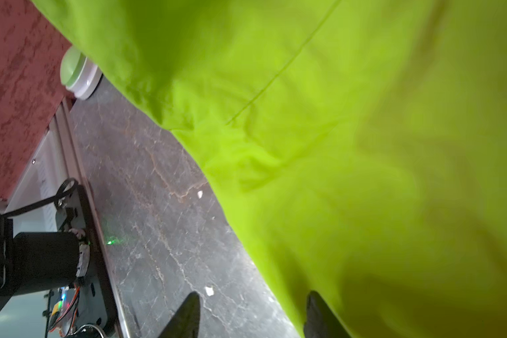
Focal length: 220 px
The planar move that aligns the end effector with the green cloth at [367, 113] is 6.3 cm right and 6.4 cm up.
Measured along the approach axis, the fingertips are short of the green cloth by 5.6 cm.
